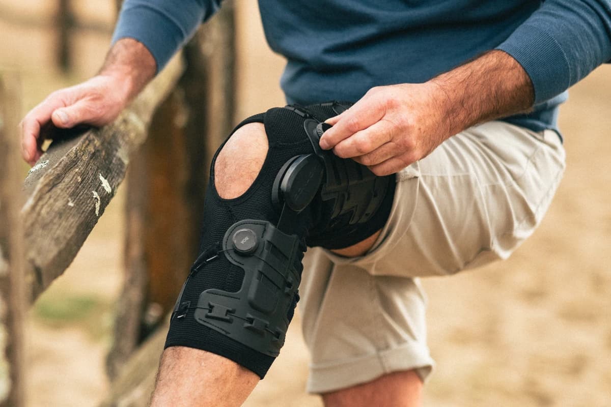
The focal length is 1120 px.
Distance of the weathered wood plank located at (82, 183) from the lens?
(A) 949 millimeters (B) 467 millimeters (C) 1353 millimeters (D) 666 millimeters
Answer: (C)
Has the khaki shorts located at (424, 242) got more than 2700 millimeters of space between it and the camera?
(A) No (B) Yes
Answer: (A)
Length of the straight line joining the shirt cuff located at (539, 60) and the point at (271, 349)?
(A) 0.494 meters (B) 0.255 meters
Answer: (A)
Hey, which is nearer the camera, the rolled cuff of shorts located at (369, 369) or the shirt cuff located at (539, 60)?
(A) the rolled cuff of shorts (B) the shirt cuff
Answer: (B)
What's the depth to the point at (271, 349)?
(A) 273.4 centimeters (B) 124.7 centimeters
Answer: (B)
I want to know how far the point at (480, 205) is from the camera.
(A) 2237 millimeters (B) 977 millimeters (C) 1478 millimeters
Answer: (C)
